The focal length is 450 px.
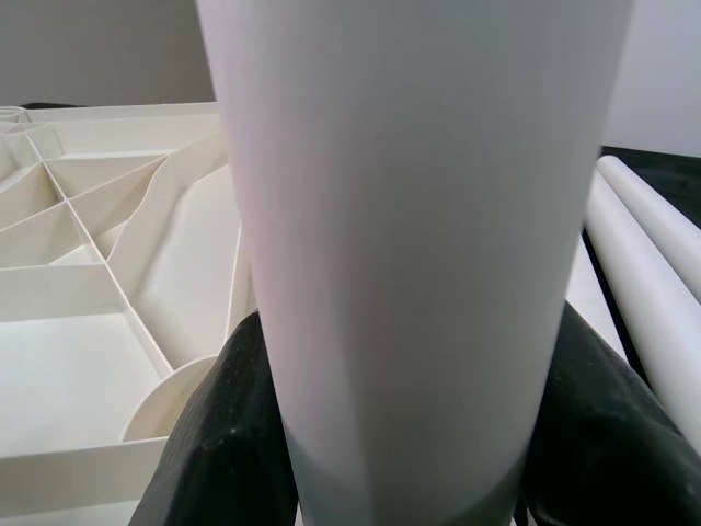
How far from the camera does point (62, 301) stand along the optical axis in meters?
0.209

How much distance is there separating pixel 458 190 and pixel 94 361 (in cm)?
18.7

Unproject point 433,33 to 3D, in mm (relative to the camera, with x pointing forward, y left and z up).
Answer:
(41, -7, 21)

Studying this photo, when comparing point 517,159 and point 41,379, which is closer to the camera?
point 517,159

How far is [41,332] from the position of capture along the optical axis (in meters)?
0.195

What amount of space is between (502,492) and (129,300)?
0.659 ft

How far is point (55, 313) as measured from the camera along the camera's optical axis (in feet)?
0.674

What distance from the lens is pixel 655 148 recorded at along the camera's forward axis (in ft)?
1.423

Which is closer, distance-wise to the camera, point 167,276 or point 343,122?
point 343,122

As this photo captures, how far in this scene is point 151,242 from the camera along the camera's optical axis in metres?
0.261

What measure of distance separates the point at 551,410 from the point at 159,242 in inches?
9.89

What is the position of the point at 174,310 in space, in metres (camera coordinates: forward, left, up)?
(0.214, 0.086, -0.025)

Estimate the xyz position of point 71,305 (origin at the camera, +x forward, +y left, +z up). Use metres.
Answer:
(0.209, 0.133, -0.022)

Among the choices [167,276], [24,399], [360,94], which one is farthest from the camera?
[167,276]

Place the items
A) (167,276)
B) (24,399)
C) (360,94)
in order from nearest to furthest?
(360,94)
(24,399)
(167,276)

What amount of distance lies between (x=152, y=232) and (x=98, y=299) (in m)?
0.068

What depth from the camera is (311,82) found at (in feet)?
0.143

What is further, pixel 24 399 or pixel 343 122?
pixel 24 399

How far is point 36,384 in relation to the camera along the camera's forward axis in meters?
0.169

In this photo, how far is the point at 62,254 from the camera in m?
0.257

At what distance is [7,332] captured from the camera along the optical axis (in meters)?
0.193
